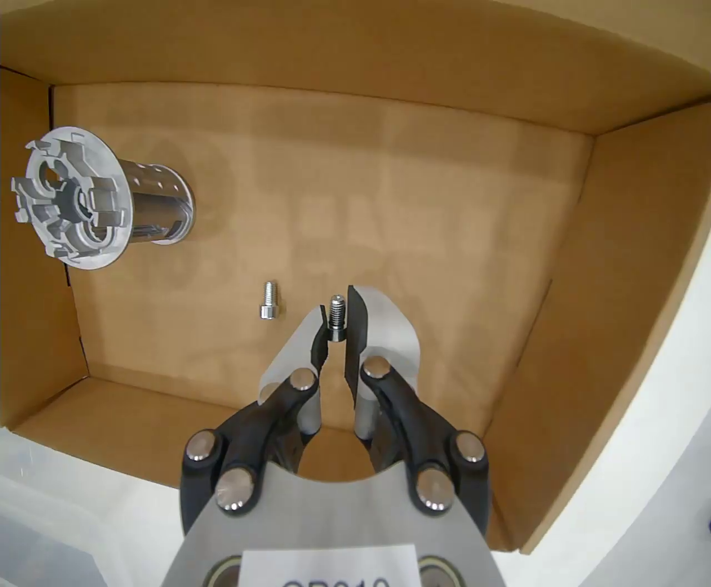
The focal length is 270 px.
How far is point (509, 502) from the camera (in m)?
0.140
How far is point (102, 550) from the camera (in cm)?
28.9
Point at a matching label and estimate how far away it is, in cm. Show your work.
Pixel: (326, 567)
Edge pixels: (241, 565), (417, 565)
Size in pixels = 417 − 241 = 176 px
True size ≈ 3.2 cm
Distance = focal length × true size / size in pixels = 270 × 3.2 / 176 = 4.9 cm
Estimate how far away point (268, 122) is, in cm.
13.5
